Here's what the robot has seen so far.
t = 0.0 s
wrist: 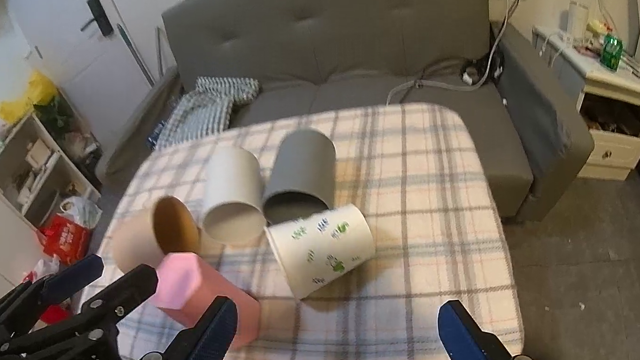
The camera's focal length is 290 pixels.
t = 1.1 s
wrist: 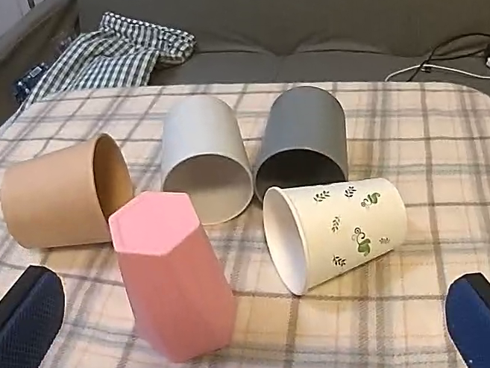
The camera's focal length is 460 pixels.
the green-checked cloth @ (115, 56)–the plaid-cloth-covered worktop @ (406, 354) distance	98.5 centimeters
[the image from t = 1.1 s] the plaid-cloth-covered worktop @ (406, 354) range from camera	25.2 centimeters
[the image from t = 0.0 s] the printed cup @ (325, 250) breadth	5.8 centimeters
